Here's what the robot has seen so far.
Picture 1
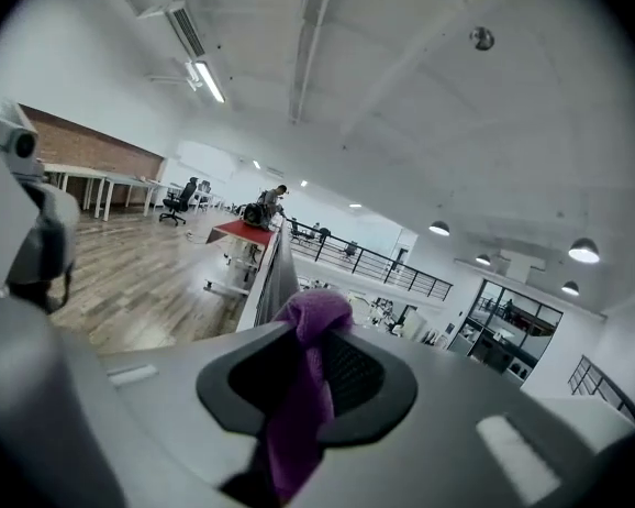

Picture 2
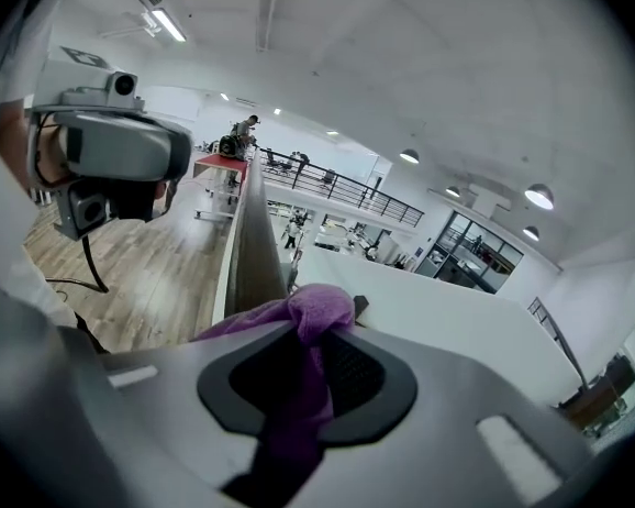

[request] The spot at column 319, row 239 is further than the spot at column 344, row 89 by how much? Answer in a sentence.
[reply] It's 11.4 ft deeper.
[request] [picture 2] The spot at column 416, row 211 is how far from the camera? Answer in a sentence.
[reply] The camera is 21.8 ft from the spot at column 416, row 211.
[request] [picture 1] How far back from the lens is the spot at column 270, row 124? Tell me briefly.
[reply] Roughly 10.7 ft from the viewpoint.
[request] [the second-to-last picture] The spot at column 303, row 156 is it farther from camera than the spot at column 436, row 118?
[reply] yes
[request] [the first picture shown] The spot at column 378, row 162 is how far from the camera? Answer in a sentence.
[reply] I'd say 12.4 ft.
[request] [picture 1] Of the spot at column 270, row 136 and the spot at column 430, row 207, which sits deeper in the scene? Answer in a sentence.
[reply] It would be the spot at column 430, row 207.
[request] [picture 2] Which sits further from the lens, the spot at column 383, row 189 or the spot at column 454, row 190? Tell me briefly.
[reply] Probably the spot at column 383, row 189.
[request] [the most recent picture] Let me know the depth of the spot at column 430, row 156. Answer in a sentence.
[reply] It's roughly 15.3 ft from the lens.
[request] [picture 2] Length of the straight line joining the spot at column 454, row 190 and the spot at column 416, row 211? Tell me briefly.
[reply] Around 7.4 ft.
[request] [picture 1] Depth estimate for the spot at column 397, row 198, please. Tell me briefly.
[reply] Close to 14.1 ft.
